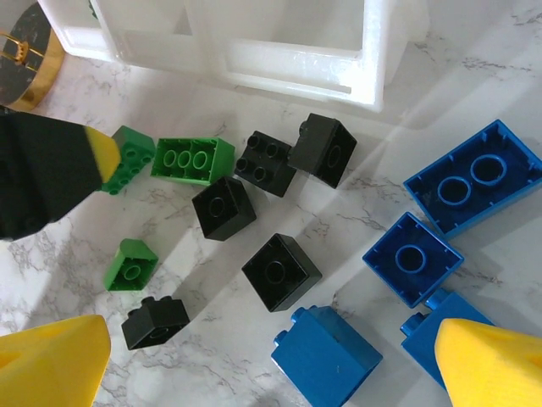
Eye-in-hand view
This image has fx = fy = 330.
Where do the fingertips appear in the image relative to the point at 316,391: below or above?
above

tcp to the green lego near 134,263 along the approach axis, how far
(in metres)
0.14 metres

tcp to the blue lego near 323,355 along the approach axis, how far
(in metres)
0.04 metres

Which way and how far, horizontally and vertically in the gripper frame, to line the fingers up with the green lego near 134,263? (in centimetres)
11 centimetres to the left; 8 centimetres down

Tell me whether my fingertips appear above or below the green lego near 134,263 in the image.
below

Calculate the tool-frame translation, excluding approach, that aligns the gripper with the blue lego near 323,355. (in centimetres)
2 centimetres to the right; 6 centimetres down

